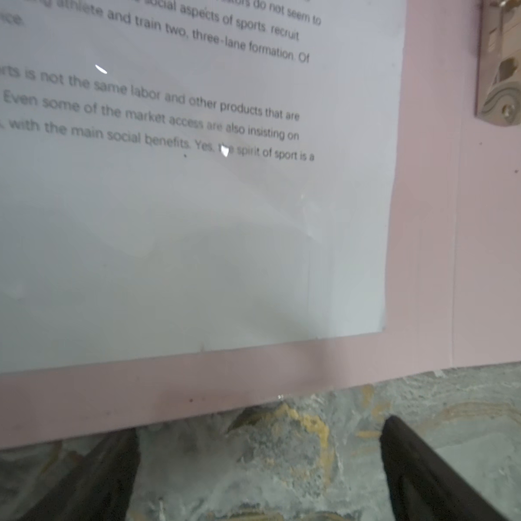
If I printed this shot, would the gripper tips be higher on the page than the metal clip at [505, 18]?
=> No
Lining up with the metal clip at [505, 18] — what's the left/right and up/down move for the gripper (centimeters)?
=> Right by 10.7 centimeters and up by 12.1 centimeters
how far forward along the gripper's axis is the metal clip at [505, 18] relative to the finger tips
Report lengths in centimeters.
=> 9.3 centimeters
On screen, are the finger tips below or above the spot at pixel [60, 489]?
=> Above
